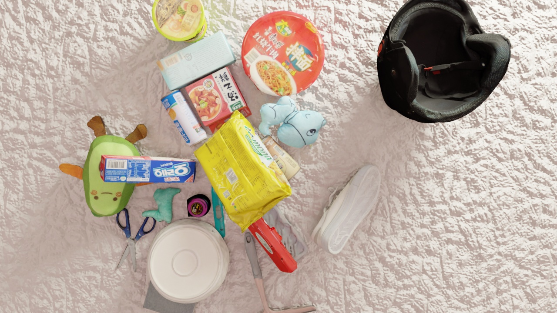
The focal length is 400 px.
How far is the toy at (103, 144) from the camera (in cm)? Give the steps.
Edges: (99, 115), (99, 217)
Actual span: about 24.3 cm
Apparent span = 217 - 115 = 102 px
Depth = focal length * actual span / apparent span = 400 * 24.3 / 102 = 95.3 cm
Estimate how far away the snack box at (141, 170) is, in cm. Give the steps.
Edges: (98, 167), (195, 170)
Actual span: about 22.5 cm
Apparent span = sqrt((195 - 98)^2 + (170 - 167)^2) = 97 px
Depth = focal length * actual span / apparent span = 400 * 22.5 / 97 = 92.8 cm
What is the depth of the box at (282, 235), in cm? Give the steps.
Edges: (253, 222), (296, 268)
Actual span: about 15.5 cm
Apparent span = sqrt((296 - 253)^2 + (268 - 222)^2) = 63 px
Depth = focal length * actual span / apparent span = 400 * 15.5 / 63 = 98.4 cm
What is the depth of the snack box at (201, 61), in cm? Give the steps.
Edges: (162, 77), (230, 45)
Actual span: about 17.7 cm
Apparent span = sqrt((230 - 162)^2 + (77 - 45)^2) = 75 px
Depth = focal length * actual span / apparent span = 400 * 17.7 / 75 = 94.4 cm
